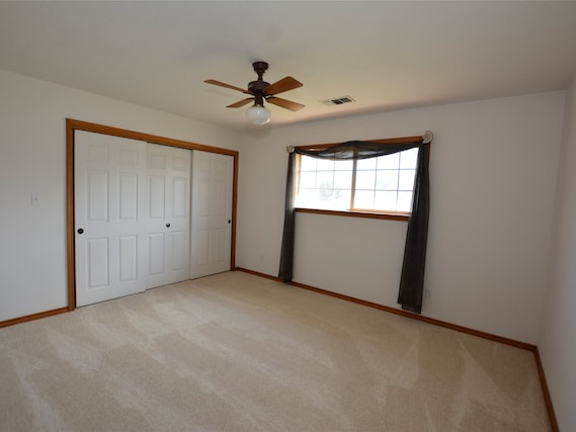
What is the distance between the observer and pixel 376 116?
370cm

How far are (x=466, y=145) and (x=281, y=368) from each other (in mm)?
2843

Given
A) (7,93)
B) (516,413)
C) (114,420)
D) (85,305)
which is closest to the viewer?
(114,420)

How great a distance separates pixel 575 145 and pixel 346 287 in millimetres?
2630

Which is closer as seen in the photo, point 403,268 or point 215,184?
point 403,268

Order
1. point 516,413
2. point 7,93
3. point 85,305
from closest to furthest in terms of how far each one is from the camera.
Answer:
point 516,413 → point 7,93 → point 85,305

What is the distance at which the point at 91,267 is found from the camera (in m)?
3.32

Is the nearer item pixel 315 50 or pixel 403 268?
pixel 315 50

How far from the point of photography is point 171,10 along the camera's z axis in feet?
5.54

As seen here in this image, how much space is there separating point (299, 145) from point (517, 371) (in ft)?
11.2

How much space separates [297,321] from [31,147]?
10.5 ft

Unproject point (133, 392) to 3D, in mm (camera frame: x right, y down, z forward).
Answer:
(-1050, 1192, 1959)

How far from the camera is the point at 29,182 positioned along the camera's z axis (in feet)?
9.13

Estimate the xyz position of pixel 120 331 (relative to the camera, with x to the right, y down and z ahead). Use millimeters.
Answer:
(-1595, 1100, 2755)

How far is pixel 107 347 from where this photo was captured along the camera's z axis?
246cm

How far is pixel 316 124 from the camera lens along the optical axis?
418cm

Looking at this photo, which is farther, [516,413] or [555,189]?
[555,189]

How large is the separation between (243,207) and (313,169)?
1.42 meters

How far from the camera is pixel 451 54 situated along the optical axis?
2145 mm

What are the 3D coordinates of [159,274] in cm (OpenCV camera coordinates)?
(-181, 82, 407)

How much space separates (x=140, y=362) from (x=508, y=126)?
12.9ft

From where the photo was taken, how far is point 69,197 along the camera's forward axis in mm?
3052

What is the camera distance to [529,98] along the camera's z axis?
2854 mm
